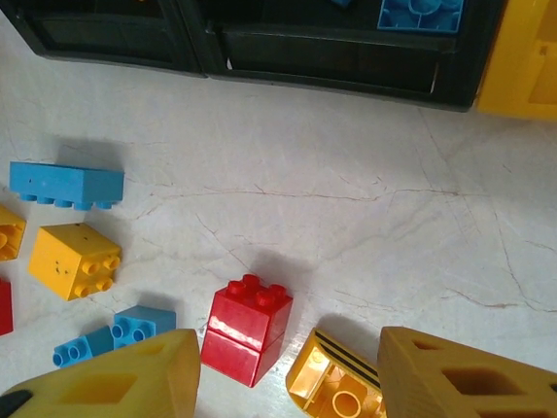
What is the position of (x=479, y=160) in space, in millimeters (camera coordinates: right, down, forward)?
(91, -22, 170)

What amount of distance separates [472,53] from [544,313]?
116 mm

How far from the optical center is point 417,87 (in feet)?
0.481

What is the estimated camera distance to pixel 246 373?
18.4 cm

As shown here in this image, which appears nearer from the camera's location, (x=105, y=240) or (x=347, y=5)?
(x=347, y=5)

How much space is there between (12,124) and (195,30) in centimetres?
20.3

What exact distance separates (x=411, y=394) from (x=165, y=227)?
0.191 metres

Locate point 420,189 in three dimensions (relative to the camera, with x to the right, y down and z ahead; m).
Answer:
(0.067, -0.009, 0.180)

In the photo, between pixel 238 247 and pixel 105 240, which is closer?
pixel 238 247

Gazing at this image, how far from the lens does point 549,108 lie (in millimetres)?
131

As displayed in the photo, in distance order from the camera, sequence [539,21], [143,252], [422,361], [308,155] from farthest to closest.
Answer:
[143,252] → [308,155] → [539,21] → [422,361]

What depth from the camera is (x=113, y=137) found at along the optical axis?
9.76 inches

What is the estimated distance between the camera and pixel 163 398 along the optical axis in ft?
0.225

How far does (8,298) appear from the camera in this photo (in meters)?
0.290

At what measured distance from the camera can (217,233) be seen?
222mm

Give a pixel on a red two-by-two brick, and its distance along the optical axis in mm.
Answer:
(249, 326), 182 mm

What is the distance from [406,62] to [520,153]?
69 millimetres

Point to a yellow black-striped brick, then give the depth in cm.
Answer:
[332, 392], 18.1 cm

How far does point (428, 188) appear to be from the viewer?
179 millimetres
